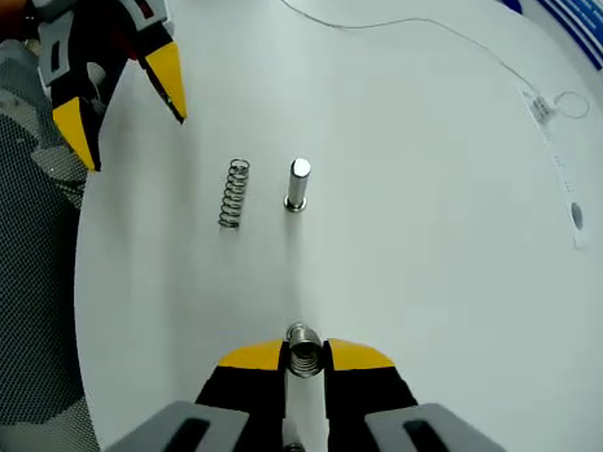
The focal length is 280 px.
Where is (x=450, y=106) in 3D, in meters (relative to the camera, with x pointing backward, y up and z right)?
(-0.258, 0.135, 0.171)

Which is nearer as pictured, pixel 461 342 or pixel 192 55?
pixel 461 342

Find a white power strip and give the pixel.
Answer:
(562, 170)

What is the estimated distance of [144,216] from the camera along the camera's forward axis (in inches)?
7.73

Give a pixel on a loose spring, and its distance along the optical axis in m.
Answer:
(234, 194), 0.201 m

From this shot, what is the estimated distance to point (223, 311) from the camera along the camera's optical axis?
0.182m

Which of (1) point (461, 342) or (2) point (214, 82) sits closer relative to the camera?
(1) point (461, 342)

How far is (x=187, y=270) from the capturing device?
18.8 cm

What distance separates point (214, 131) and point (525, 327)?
0.356 meters

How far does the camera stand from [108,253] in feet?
0.606

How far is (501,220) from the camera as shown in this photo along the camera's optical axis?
0.222 meters

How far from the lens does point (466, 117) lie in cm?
25.7

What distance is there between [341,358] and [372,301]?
4.46 inches

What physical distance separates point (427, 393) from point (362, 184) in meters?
0.182

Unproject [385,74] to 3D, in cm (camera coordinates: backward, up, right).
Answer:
(-26.2, 16.9, 9.4)

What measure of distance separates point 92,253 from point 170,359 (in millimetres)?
111

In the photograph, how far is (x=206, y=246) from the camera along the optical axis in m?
0.194

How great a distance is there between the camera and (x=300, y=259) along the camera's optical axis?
0.197 metres

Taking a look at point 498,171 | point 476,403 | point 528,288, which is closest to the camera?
point 476,403
